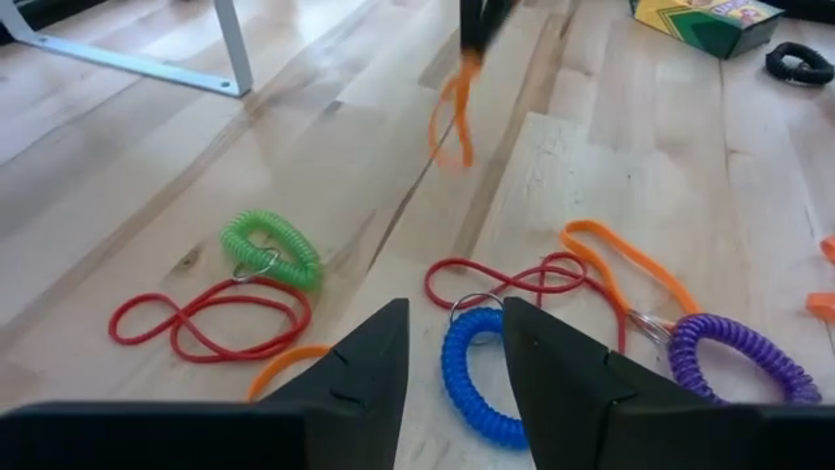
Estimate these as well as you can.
Since the purple coil located at [737, 359] won't move, the blue coil located at [476, 372] must go to the right in the image to meet it.
compared to the blue coil located at [476, 372], the green coil located at [272, 248] is more to the left in this shot.
Along the image's vertical axis, the green coil located at [272, 248] is displaced from the purple coil located at [737, 359] in this direction: up.
In this shot, the vertical image direction of the blue coil located at [476, 372] with respect to the green coil located at [272, 248] is down.
